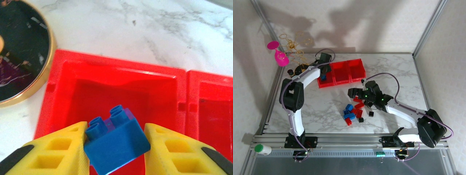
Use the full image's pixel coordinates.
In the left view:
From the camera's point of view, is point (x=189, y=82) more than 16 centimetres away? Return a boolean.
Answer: false
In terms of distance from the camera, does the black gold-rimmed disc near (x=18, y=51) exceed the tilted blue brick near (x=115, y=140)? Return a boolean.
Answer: true
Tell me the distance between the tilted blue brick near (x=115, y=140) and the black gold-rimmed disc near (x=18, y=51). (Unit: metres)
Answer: Around 0.178 metres.
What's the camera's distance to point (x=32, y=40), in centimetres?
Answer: That's 18.4 centimetres.
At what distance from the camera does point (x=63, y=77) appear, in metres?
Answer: I'd estimate 0.126 metres.
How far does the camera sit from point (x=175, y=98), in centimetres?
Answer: It's roughly 12.5 centimetres from the lens.
